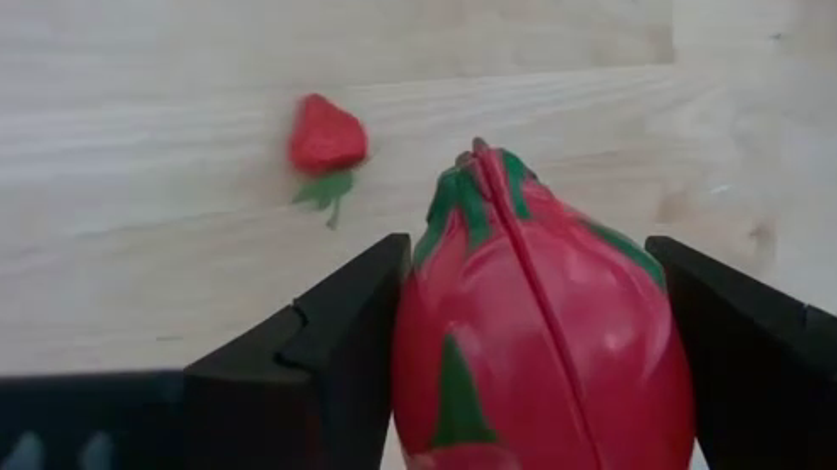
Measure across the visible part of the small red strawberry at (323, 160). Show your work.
True size ≈ 2.7 cm
Edge pixels: (289, 145), (352, 173)
Size in the image = sqrt((352 - 289)^2 + (173 - 145)^2) = 69 px
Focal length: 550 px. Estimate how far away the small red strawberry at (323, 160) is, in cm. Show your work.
Depth = focal length * true size / size in the image = 550 * 2.7 / 69 = 21.5 cm
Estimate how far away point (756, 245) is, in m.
0.372
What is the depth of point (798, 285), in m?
0.395
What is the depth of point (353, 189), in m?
0.245
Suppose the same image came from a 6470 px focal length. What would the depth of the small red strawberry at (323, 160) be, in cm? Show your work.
Depth = focal length * true size / size in the image = 6470 * 2.7 / 69 = 253.2 cm
